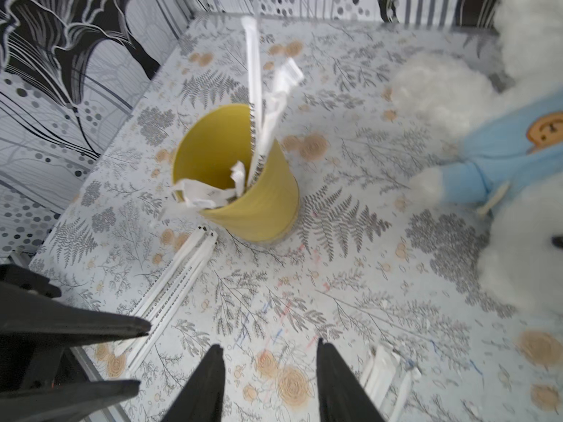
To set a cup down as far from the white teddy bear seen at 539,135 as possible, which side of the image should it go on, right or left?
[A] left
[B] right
A
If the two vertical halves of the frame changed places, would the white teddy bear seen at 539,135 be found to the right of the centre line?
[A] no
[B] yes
A
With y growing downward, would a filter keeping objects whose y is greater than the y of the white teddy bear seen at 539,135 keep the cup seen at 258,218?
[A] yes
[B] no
A
